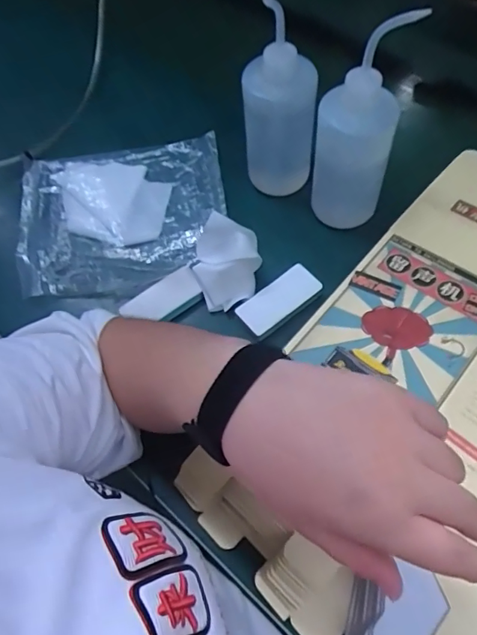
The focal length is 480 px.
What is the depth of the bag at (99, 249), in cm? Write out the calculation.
Edge pixels: (21, 212), (226, 212)
Physical size ≈ 24.6 cm
Size in pixels = 226 − 21 = 205 px
Distance = focal length × physical size / size in pixels = 480 × 24.6 / 205 = 57.6 cm
